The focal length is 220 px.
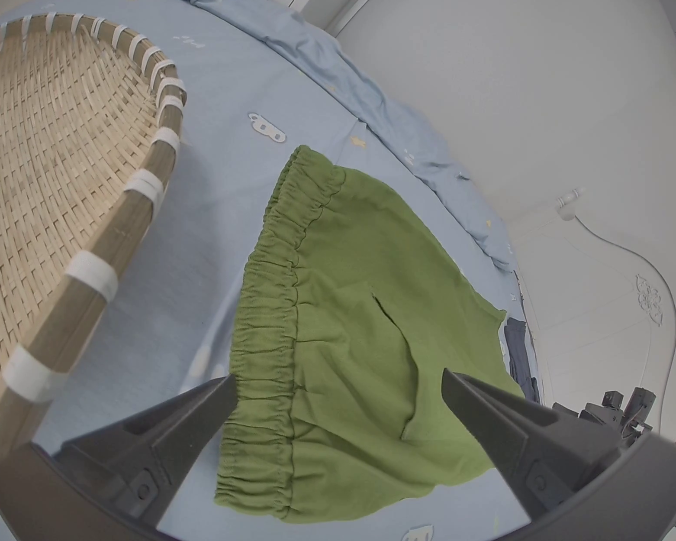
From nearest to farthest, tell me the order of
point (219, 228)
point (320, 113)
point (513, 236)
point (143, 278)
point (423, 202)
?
1. point (143, 278)
2. point (219, 228)
3. point (320, 113)
4. point (423, 202)
5. point (513, 236)

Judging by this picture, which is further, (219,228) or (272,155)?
(272,155)

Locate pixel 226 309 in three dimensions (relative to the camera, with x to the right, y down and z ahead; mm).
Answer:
(-65, 23, 122)

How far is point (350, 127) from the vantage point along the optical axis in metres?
0.368

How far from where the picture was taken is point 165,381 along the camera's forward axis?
8.6 centimetres

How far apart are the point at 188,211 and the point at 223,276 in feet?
0.170

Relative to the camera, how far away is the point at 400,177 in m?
0.414

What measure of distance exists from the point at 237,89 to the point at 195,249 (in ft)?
0.764

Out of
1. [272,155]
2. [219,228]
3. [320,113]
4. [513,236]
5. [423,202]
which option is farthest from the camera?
[513,236]

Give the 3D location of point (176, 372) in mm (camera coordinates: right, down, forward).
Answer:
(-80, 51, 91)

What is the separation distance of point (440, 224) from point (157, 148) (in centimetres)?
48.9

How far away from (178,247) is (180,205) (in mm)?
31

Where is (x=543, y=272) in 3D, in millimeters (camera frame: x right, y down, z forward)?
(1009, 14, 858)

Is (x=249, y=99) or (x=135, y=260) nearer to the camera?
(x=135, y=260)

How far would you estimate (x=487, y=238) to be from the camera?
0.630 metres

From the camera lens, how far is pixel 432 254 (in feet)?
0.710

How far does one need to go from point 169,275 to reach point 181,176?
0.077 m

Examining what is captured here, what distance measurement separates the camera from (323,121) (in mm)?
313

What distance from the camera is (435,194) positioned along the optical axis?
536 mm

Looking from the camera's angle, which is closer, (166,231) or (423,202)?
(166,231)

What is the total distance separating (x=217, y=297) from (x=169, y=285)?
2.9 cm

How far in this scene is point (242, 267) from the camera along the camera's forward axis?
0.459ft

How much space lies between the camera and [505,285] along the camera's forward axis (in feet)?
2.338
